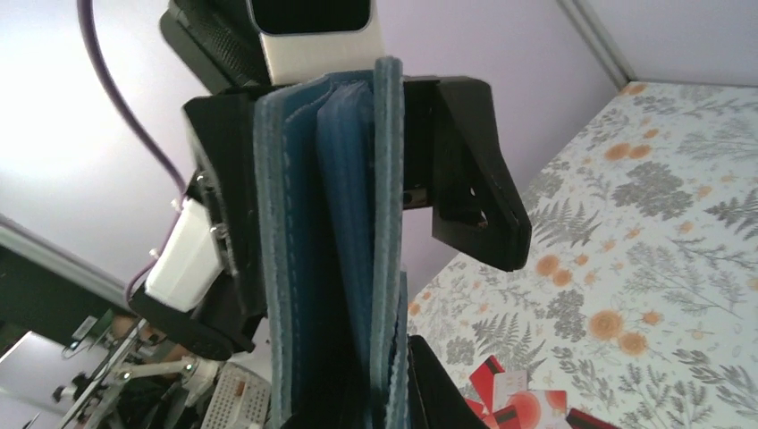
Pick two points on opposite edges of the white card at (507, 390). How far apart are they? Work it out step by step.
Real size ≈ 4.9 cm
Endpoints: (493, 391), (527, 389)
Size in the image = √((527 − 493)² + (391 − 389)²) = 34 px
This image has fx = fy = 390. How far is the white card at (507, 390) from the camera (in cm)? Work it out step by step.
Depth = focal length × real size / size in the image = 390 × 4.9 / 34 = 56.2 cm
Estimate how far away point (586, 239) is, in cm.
59.4
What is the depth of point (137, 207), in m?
0.764
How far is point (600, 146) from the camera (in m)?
0.698
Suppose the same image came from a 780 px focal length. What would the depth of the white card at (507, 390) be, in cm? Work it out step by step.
Depth = focal length × real size / size in the image = 780 × 4.9 / 34 = 112.4 cm
